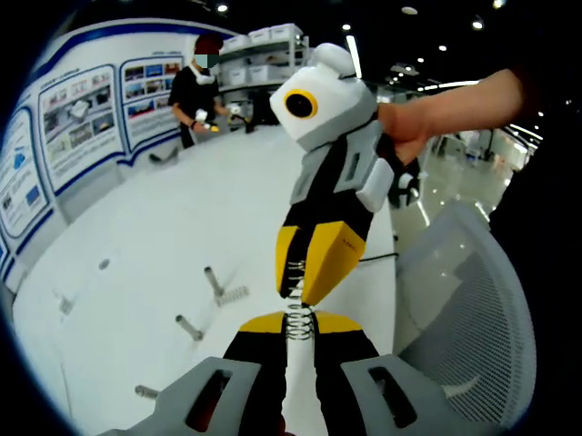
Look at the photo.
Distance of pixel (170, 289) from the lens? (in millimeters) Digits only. 265
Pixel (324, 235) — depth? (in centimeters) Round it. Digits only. 10
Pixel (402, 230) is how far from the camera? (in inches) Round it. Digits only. 67
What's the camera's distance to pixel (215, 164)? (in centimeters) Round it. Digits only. 74
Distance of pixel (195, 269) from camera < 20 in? Yes.
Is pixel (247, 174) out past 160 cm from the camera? No.
